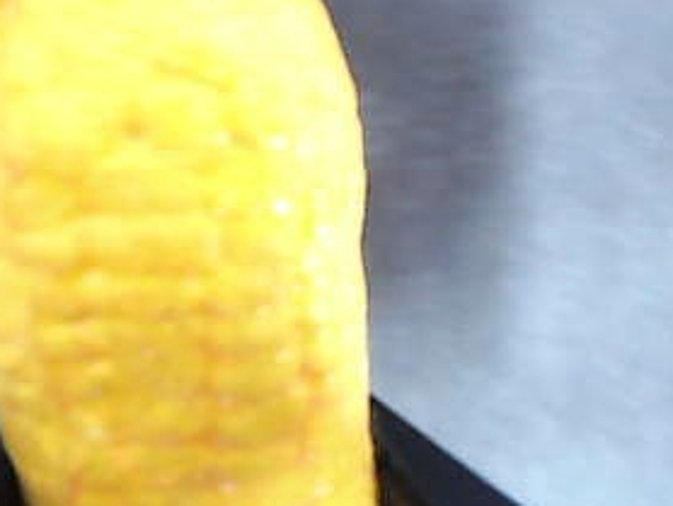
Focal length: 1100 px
Prompt: Where along the depth axis is the corn cob at (153,282), counting from the camera (cm)? Leave out the unit.
Response: 9.4

Prompt: Where along the depth axis is the spot at (8,144), counting from the camera (cm)? Leave out the unit.
Response: 9.1

Prompt: Where along the depth axis is the spot at (18,359), counting from the camera (cm)? Leave out the unit.
Response: 9.6

Prompt: Where along the depth axis is the spot at (35,424), counting from the camera (cm)? Leave out the unit.
Response: 9.8

Prompt: Where along the depth axis is the spot at (461,502), counting from the camera (cm)? Leave out the unit.
Response: 10.1

Prompt: Where along the depth axis is the spot at (177,238), counting from the camera (cm)? Leave out the unit.
Response: 9.4

Prompt: Tell me how far into the scene the spot at (76,168) sits, measured from the camera. Use cm. Leave out the unit.
Response: 9.1

Prompt: So how far away from us is the spot at (100,393) in this picture (cm)? Leave out the unit.
Response: 9.7

